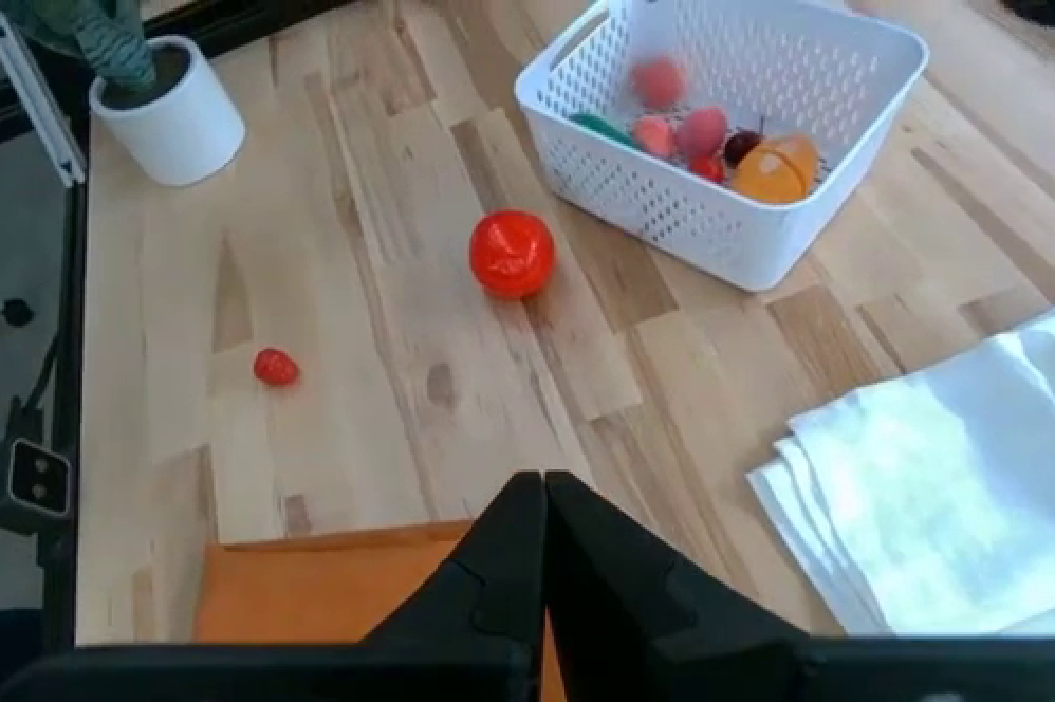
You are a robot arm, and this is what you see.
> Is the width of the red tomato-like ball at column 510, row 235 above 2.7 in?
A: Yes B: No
B
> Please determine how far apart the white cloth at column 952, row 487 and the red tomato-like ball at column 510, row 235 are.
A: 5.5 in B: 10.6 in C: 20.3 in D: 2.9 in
B
